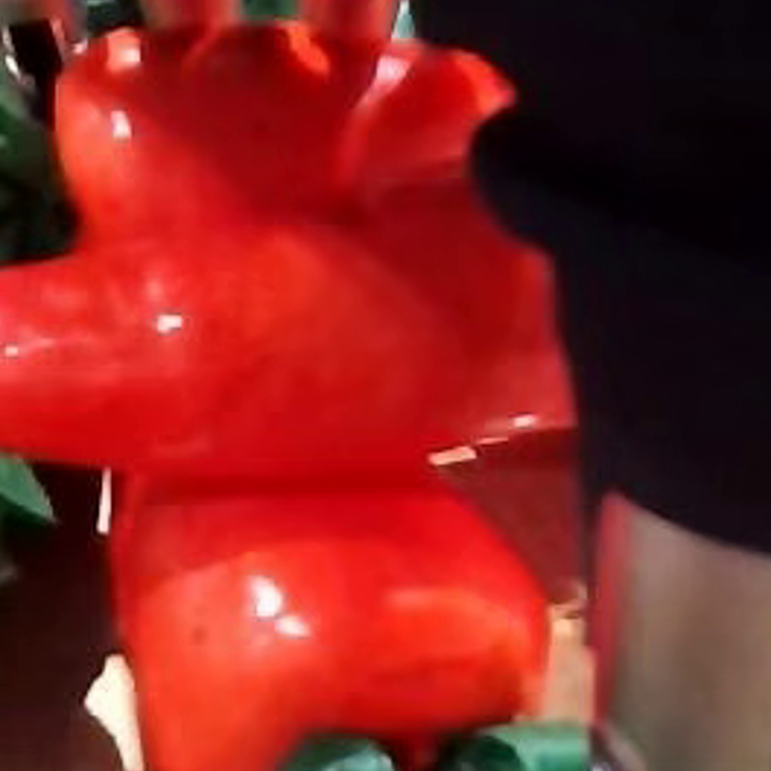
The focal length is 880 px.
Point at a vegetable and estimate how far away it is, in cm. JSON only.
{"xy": [311, 611], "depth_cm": 9.6}
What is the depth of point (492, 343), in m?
0.098
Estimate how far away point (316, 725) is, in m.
0.095
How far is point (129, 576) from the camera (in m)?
0.105
